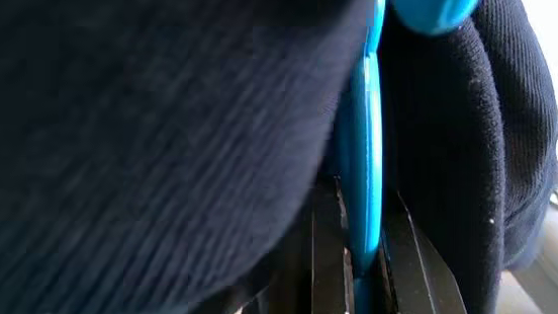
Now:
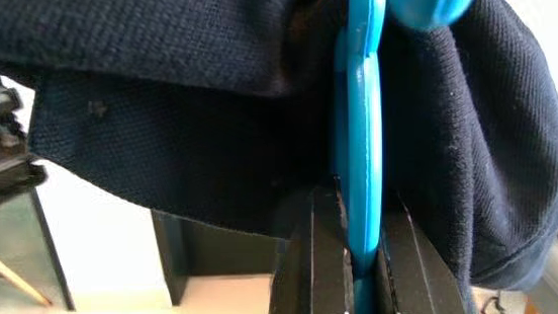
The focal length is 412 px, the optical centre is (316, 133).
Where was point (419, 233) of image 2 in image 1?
on the gripper
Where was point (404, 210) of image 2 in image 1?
on the gripper
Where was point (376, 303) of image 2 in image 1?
on the gripper
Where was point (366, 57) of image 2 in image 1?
moved
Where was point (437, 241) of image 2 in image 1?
on the gripper
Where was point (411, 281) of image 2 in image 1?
on the gripper
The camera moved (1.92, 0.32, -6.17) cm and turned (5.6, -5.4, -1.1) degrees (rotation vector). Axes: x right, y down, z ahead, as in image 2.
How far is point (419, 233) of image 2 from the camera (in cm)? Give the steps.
In image 1: it moves with the camera, so can't triangulate
Estimated depth ≈ 7.8 cm
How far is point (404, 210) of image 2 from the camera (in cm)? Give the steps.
In image 1: it moves with the camera, so can't triangulate
Estimated depth ≈ 8.3 cm
